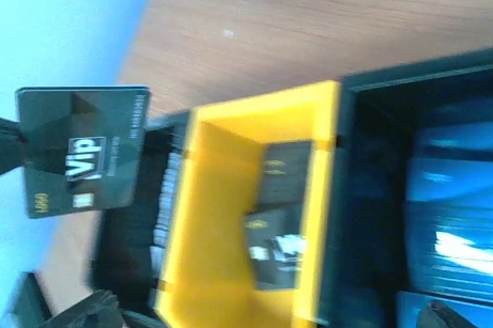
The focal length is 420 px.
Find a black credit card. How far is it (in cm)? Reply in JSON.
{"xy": [83, 151], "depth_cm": 20.6}
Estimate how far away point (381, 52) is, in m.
0.293
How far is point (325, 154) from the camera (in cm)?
20.9
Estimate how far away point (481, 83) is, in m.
0.178
